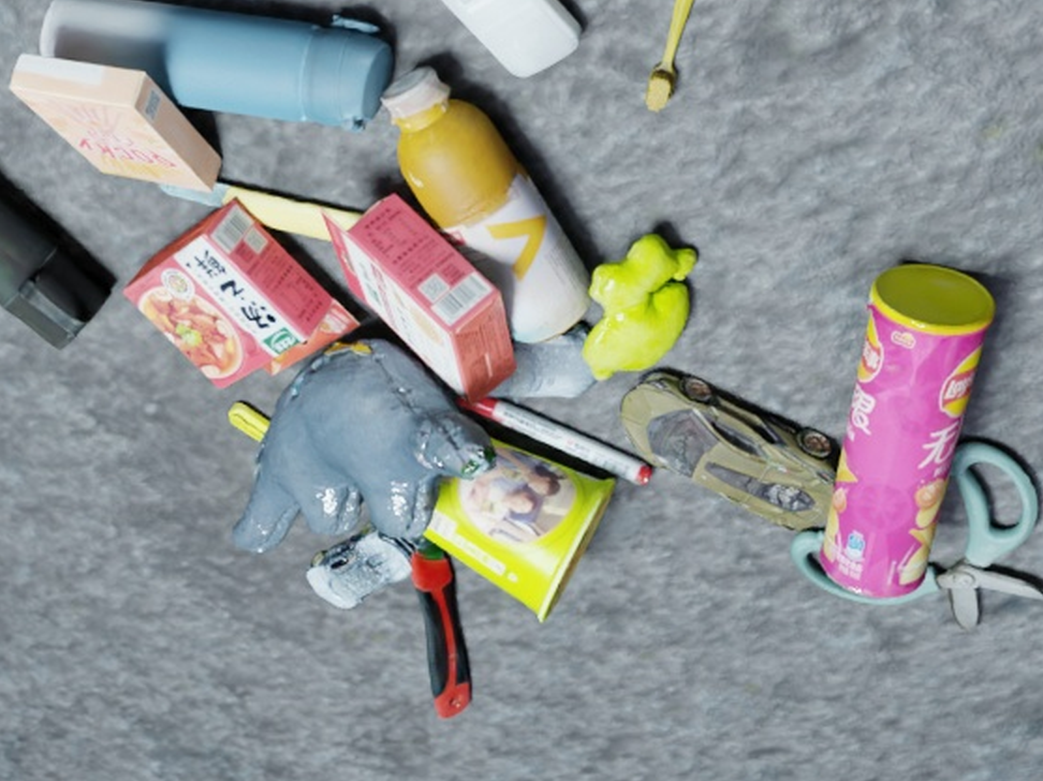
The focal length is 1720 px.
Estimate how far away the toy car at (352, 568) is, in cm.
134.5
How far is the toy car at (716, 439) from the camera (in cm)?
115.6
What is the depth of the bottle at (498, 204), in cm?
108.0
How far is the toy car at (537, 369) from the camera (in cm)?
117.1
